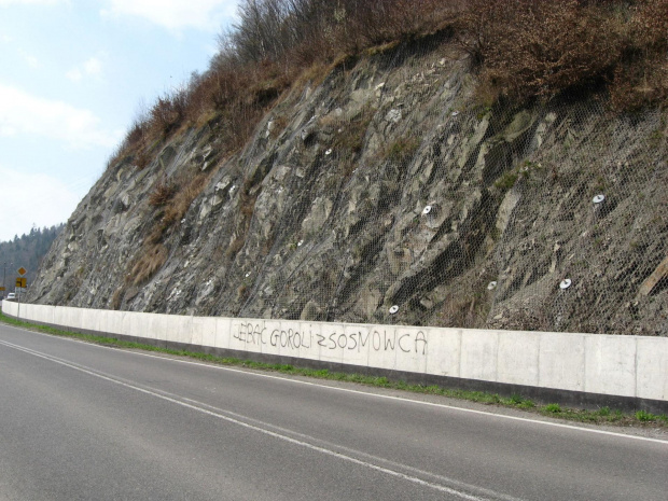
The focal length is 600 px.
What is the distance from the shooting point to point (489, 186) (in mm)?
16078

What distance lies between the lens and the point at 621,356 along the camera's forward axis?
8930 mm

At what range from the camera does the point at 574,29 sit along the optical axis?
1530 cm

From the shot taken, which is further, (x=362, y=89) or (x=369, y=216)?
(x=362, y=89)

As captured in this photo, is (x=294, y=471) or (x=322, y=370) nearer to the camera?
(x=294, y=471)

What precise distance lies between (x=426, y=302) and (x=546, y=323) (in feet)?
11.9

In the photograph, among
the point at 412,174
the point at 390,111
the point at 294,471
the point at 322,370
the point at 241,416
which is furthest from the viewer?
the point at 390,111

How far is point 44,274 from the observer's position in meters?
43.7

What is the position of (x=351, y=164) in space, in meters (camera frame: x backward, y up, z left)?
(-21.17, 3.04, -0.63)

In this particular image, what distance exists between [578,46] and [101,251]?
29718 mm

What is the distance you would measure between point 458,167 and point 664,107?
17.2 ft

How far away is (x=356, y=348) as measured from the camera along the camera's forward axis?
13336 mm

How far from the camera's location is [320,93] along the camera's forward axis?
83.1 feet

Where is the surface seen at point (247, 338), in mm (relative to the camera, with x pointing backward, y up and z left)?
(-16812, -2475, 2430)

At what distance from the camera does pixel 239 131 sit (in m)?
30.4

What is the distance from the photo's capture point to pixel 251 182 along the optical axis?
2556cm

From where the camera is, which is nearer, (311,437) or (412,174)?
(311,437)

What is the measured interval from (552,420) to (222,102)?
2849 centimetres

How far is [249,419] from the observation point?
8383 mm

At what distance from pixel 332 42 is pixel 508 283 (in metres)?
16.9

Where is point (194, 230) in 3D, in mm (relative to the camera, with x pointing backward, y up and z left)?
(-27828, 949, 6471)

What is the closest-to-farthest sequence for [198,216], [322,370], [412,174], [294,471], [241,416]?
[294,471] → [241,416] → [322,370] → [412,174] → [198,216]

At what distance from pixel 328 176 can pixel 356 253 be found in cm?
483
